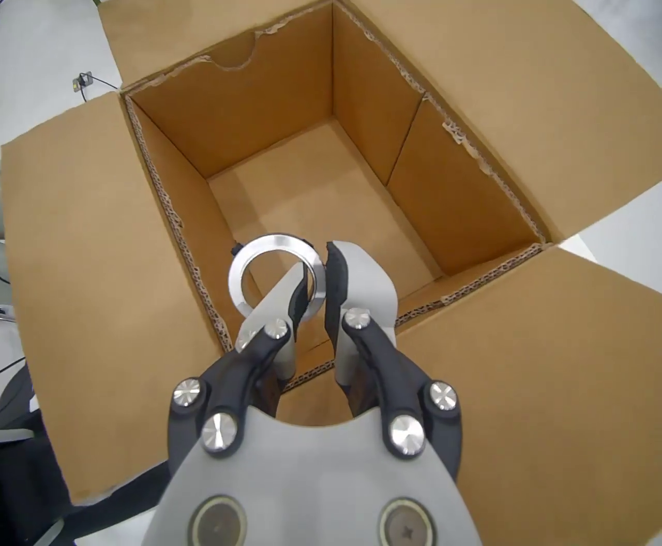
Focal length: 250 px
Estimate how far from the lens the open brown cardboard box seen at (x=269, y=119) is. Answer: The open brown cardboard box seen at (x=269, y=119) appears at a camera distance of 31.7 centimetres.
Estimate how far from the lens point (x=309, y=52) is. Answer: Point (x=309, y=52) appears at a camera distance of 26.2 centimetres.
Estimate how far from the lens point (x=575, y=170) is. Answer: Point (x=575, y=170) appears at a camera distance of 15.0 centimetres.
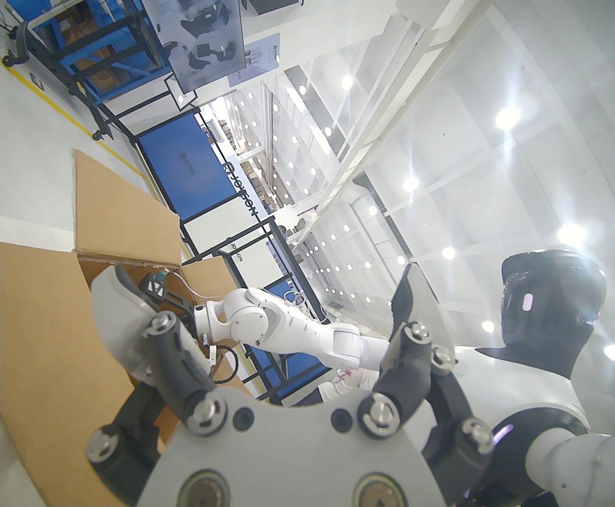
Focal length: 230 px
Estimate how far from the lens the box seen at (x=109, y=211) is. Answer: The box seen at (x=109, y=211) appears at a camera distance of 27.2 centimetres.
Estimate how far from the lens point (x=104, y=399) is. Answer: Point (x=104, y=399) appears at a camera distance of 18.1 centimetres.
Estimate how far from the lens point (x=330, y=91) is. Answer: Point (x=330, y=91) appears at a camera distance of 461.3 centimetres.
